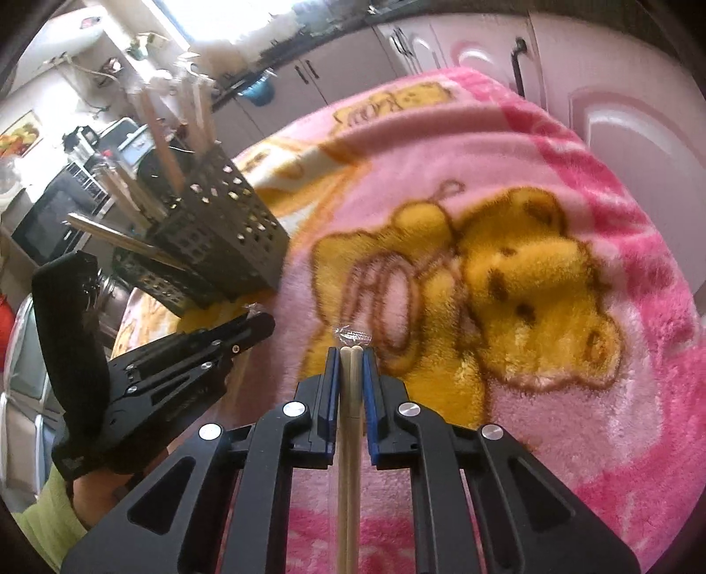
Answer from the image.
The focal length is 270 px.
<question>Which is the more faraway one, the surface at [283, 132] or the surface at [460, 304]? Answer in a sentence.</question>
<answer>Of the surface at [283, 132] and the surface at [460, 304], the more distant from the viewpoint is the surface at [283, 132].</answer>
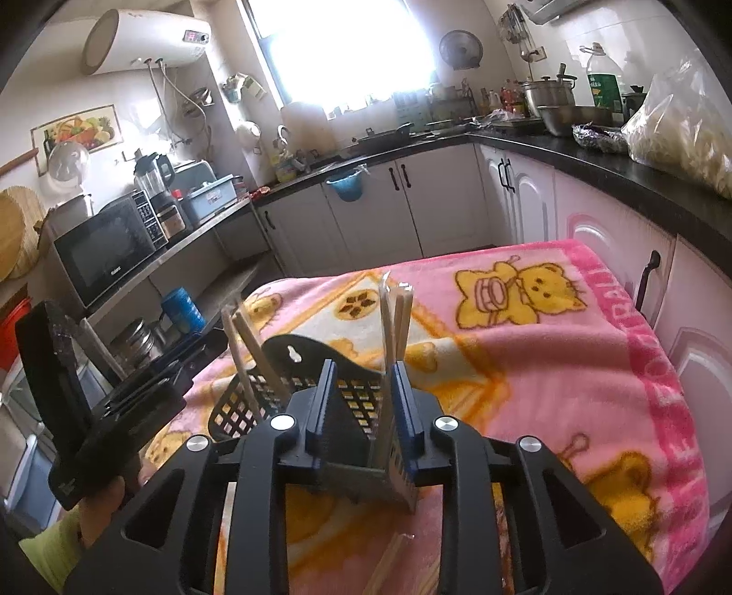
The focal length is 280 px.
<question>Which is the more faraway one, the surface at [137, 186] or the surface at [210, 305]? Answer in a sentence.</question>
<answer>Of the surface at [137, 186] and the surface at [210, 305], the more distant from the viewpoint is the surface at [210, 305].</answer>
